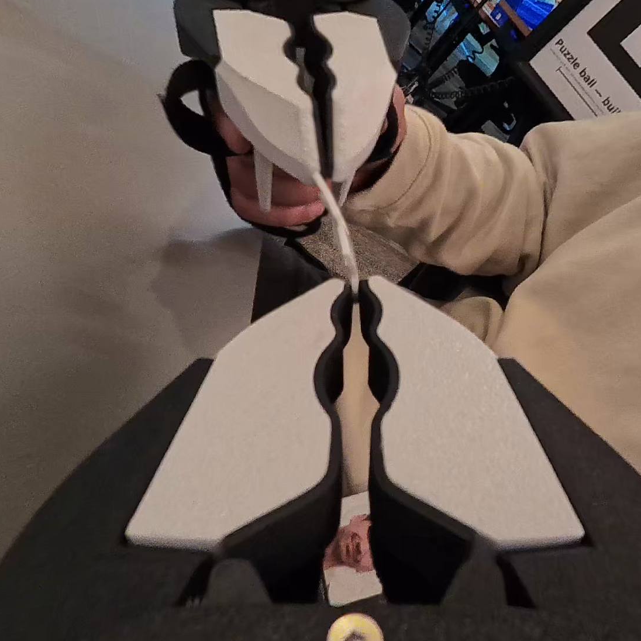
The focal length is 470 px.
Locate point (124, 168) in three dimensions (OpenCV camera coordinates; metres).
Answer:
(-0.106, -0.084, 0.271)

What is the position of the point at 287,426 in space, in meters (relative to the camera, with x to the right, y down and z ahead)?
(-0.005, 0.018, 0.081)

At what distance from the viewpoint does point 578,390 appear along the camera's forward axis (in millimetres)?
313

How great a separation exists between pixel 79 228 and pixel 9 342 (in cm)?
7.0

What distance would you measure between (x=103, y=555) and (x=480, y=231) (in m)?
0.384

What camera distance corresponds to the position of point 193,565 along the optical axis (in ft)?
0.204

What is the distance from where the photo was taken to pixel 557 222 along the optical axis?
0.399 meters

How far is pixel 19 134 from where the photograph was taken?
24.1 centimetres

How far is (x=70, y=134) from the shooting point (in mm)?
262

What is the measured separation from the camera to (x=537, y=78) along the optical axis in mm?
589

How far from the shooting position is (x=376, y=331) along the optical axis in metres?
0.102

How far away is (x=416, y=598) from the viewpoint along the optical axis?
0.186 metres

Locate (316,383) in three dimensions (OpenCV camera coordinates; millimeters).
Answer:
(0, 12, 90)

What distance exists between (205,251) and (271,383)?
0.197 meters

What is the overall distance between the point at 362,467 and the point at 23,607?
211 mm

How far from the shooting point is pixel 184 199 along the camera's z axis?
287 millimetres
